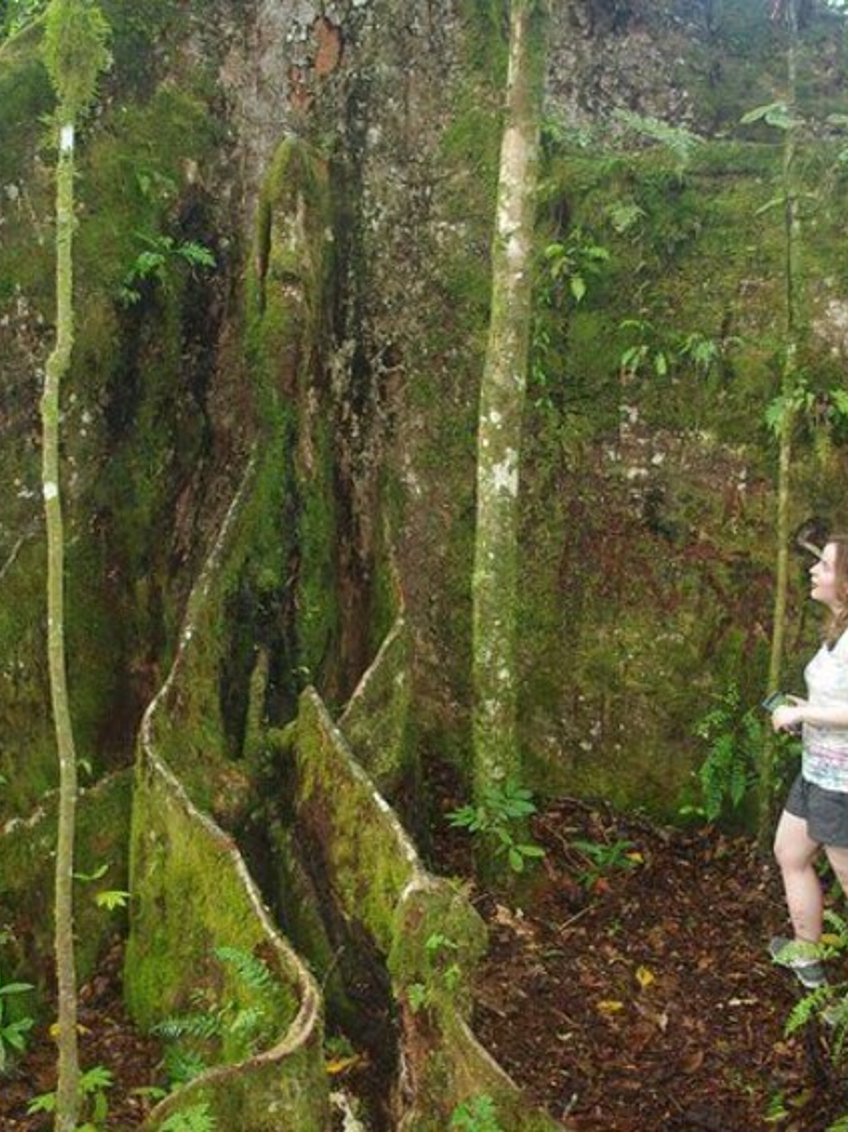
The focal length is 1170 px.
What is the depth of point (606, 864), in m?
5.867
